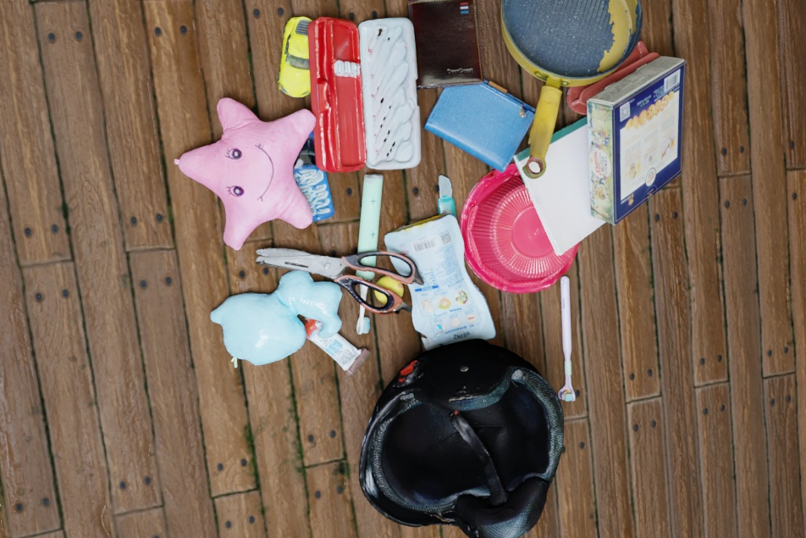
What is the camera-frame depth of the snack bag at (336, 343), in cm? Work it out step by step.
Opposite edges: (304, 319), (359, 366)
Physical span parallel to the image plane: about 10.0 cm
Span in the image = sqrt((359 - 304)^2 + (366 - 319)^2) = 72 px
Focal length: about 780 px
Distance from the camera = focal length * physical span / span in the image = 780 * 10.0 / 72 = 108.3 cm
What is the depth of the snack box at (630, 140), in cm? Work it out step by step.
Opposite edges: (683, 59), (595, 217)
Physical span parallel to the image plane: about 25.2 cm
Span in the image = sqrt((683 - 595)^2 + (217 - 59)^2) = 181 px
Distance from the camera = focal length * physical span / span in the image = 780 * 25.2 / 181 = 108.6 cm
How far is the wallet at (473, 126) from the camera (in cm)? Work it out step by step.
Opposite edges: (440, 92), (523, 139)
Physical span parallel to the image plane: about 13.3 cm
Span in the image = sqrt((523 - 440)^2 + (139 - 92)^2) = 95 px
Distance from the camera = focal length * physical span / span in the image = 780 * 13.3 / 95 = 109.2 cm
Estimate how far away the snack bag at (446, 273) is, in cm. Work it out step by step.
Opposite edges: (419, 221), (461, 341)
Physical span parallel to the image plane: about 17.8 cm
Span in the image = sqrt((461 - 419)^2 + (341 - 221)^2) = 127 px
Distance from the camera = focal length * physical span / span in the image = 780 * 17.8 / 127 = 109.3 cm
